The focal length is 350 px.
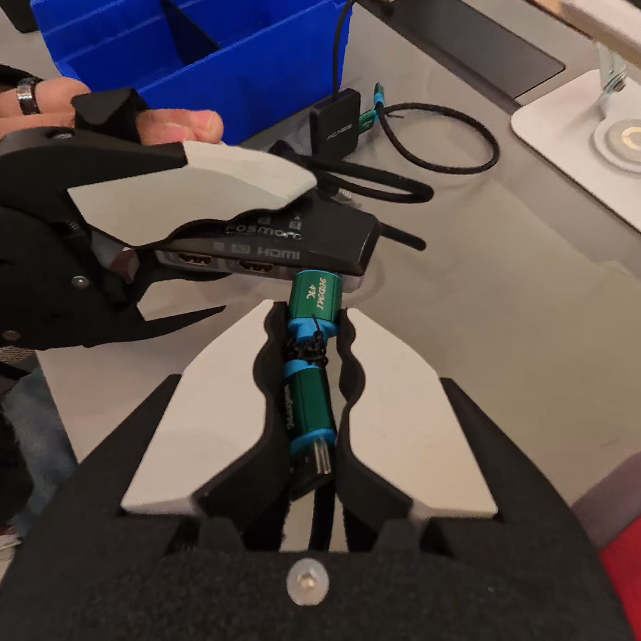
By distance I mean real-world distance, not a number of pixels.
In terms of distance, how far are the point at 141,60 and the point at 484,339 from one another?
21.50 inches

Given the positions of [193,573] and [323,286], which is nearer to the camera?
[193,573]

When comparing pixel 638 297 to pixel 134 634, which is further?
pixel 638 297

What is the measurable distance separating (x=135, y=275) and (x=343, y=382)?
12.0cm

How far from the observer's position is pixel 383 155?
414 mm

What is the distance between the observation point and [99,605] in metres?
0.043

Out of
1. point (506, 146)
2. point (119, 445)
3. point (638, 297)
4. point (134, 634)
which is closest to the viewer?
point (134, 634)

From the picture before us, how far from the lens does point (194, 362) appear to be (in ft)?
0.311

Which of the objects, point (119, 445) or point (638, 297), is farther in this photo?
point (638, 297)

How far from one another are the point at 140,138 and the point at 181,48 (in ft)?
1.462

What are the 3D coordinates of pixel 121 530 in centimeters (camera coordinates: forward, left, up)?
(5.5, 3.3, -3.6)

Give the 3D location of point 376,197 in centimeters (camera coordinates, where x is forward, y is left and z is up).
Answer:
(34.9, -5.5, 11.8)

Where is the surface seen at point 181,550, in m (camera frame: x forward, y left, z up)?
(0.057, 0.024, -0.040)

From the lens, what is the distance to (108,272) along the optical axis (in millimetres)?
151

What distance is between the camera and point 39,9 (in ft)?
1.288

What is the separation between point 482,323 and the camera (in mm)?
321

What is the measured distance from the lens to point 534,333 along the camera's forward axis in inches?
12.41

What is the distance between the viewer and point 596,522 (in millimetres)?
250

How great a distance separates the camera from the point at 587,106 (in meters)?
0.429

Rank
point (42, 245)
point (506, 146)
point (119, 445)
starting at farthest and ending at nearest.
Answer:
point (506, 146), point (42, 245), point (119, 445)

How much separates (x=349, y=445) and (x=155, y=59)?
23.48 inches

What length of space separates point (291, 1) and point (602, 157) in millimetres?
408

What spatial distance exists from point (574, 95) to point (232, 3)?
451 mm
